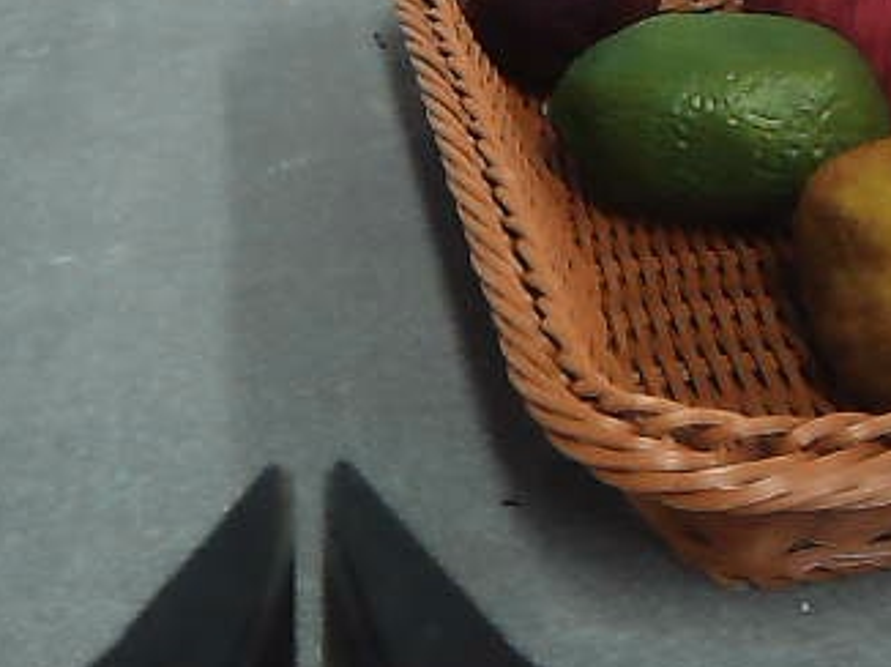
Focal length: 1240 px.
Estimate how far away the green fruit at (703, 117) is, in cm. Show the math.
Real size ≈ 8.4 cm
Edges: (550, 117), (889, 117)
Size in the image = 889 − 550 = 339 px
Depth = focal length × real size ÷ size in the image = 1240 × 8.4 ÷ 339 = 30.7 cm
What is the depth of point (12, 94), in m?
0.47
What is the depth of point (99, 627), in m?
0.26
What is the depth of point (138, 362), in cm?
33.0
